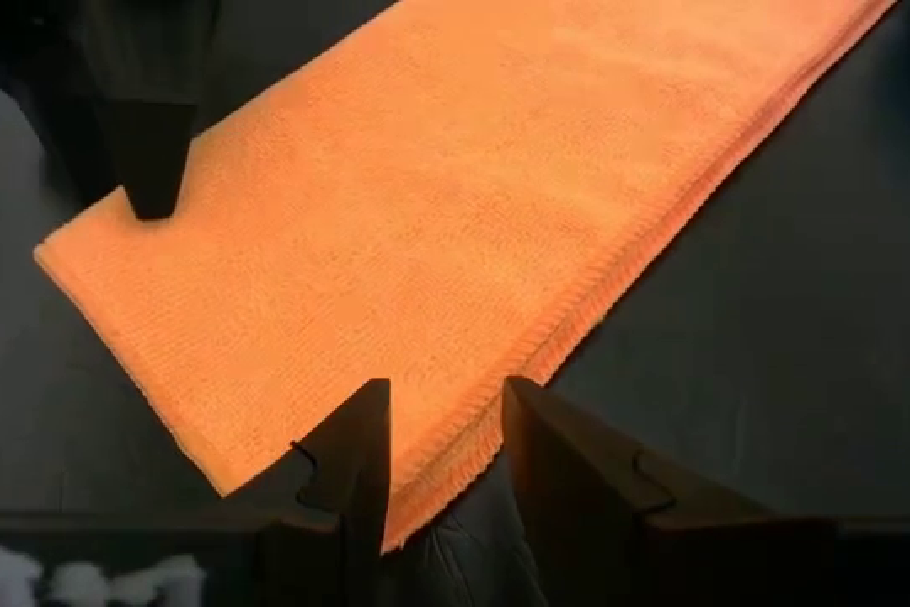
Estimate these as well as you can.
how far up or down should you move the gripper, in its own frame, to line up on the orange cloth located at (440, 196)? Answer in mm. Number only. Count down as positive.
-25
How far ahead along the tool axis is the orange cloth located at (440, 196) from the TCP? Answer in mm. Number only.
91
